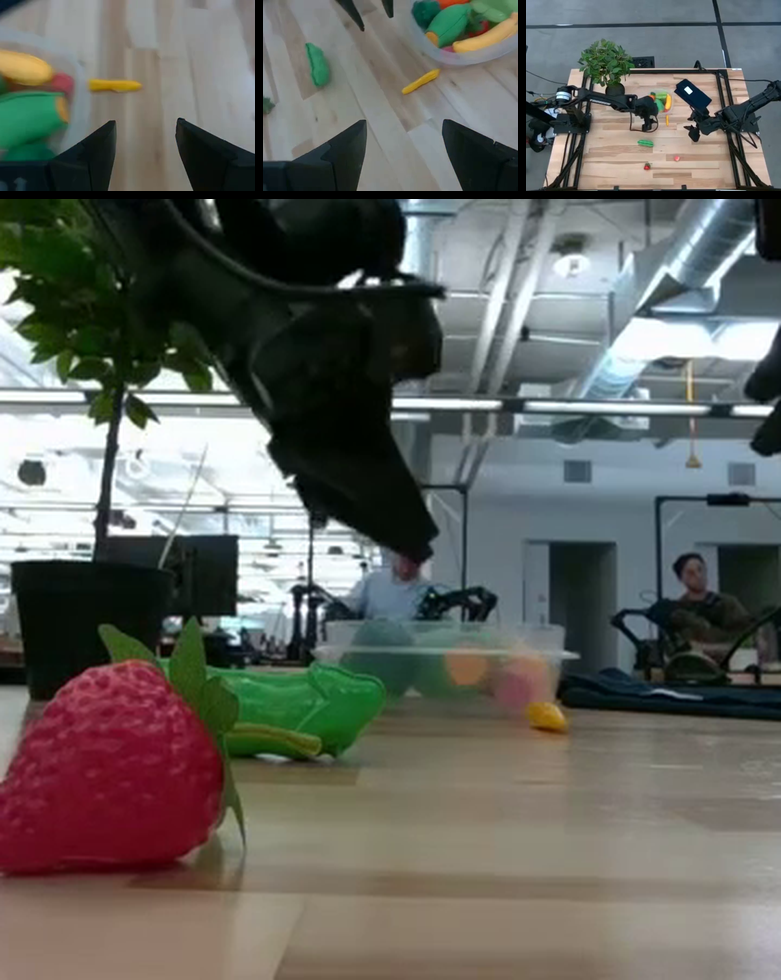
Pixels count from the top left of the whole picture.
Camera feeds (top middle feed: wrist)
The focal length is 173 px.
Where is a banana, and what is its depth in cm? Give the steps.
Location: (487, 36)
Endpoints: (457, 52), (517, 21)
Size in the image = √((517 − 457)² + (52 − 21)²) = 68 px
Actual size ≈ 9.1 cm
Distance = focal length × actual size ÷ size in the image = 173 × 9.1 ÷ 68 = 23.2 cm
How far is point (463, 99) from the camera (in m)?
0.259
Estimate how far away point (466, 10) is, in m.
0.265
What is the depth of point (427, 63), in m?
0.294
